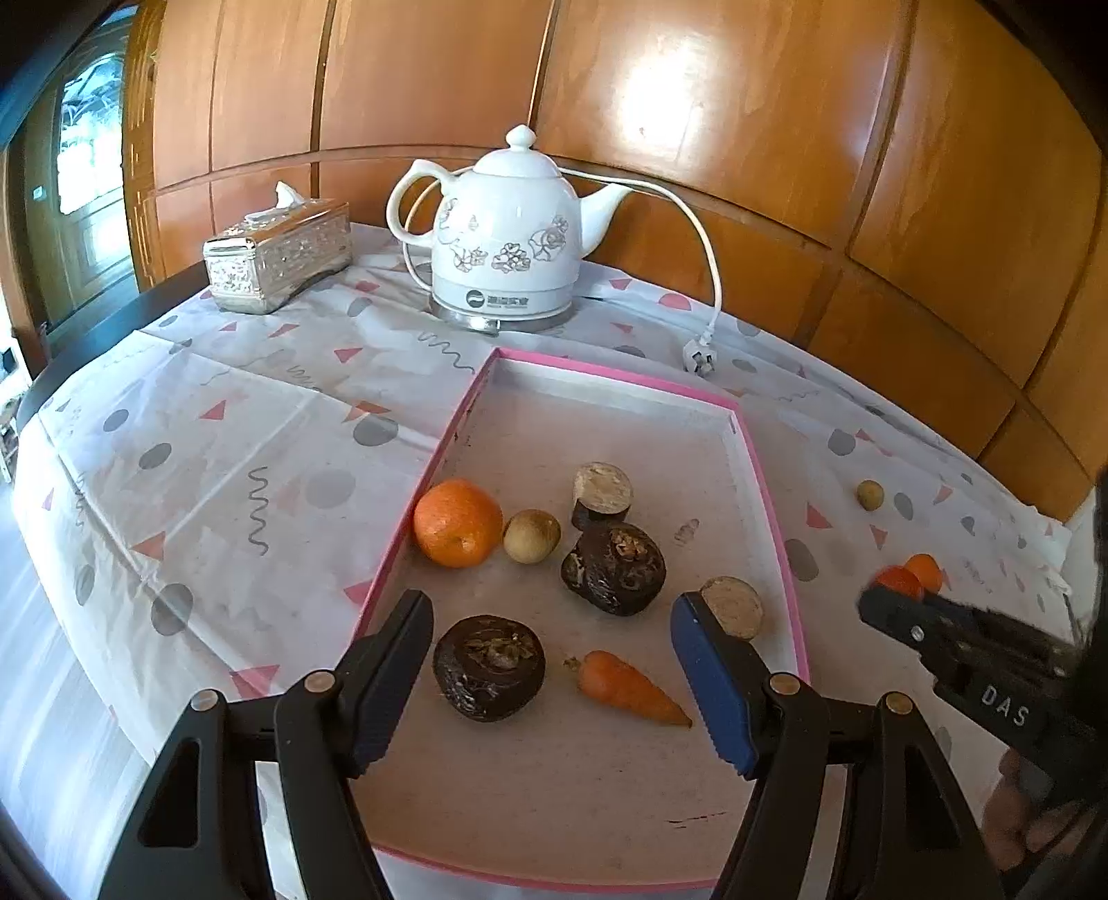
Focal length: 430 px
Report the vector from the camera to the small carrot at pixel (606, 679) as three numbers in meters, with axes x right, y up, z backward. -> (0.022, -0.077, -0.153)
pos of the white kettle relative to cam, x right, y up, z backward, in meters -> (-0.034, 0.205, -0.318)
